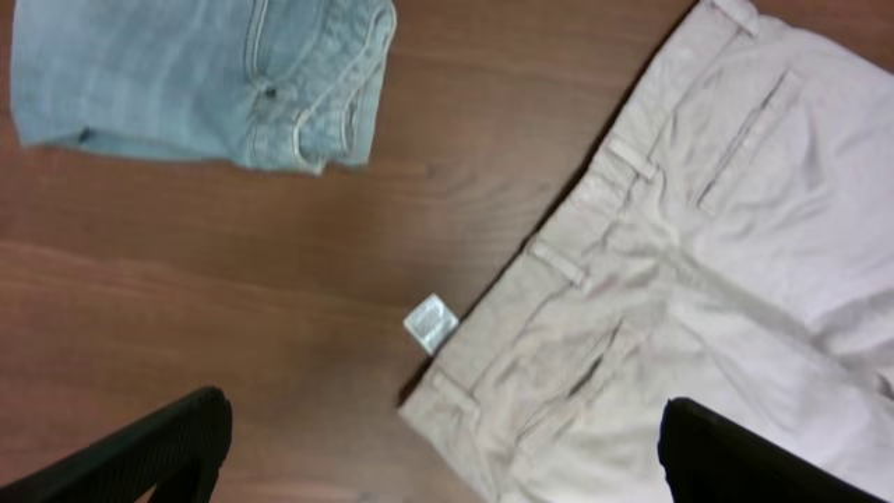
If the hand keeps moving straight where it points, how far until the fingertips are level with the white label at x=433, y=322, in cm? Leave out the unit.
24.8
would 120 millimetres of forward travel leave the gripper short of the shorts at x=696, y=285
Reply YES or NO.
YES
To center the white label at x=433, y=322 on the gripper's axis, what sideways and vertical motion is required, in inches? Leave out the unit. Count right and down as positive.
-0.5, 5.9
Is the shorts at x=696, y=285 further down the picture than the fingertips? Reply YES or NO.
NO
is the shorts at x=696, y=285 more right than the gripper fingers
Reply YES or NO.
YES
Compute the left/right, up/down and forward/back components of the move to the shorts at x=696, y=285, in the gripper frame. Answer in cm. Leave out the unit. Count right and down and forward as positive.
21.2, 12.3, 26.4
